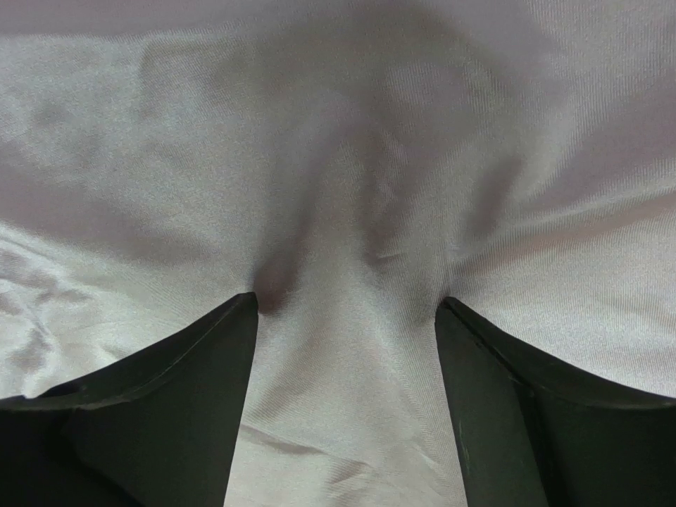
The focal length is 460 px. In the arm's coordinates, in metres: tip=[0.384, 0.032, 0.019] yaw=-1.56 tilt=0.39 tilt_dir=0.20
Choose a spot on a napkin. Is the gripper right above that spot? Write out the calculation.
Napkin: at (347, 127)
Spot straight below the gripper: (346, 299)
Error right in the image ≈ 0.001 m
Error up in the image ≈ 0.057 m
Image right, in the arm's axes = (cos(yaw), sin(yaw)) = (cos(-1.56), sin(-1.56)) = (0.011, -1.000)
Image up, in the arm's axes = (-sin(yaw), cos(yaw)) = (1.000, 0.011)
Move = error right × image right + error up × image up = 0.001 × (0.011, -1.000) + 0.057 × (1.000, 0.011) = (0.057, 0.000) m
Goal = tip + move = (0.384, 0.032) + (0.057, 0.000) = (0.441, 0.032) m
Distance to move = √(0.057² + 0.000²) = 0.057 m
Lined up (within 0.02 m)? 0.057 ≥ 0.02, so no
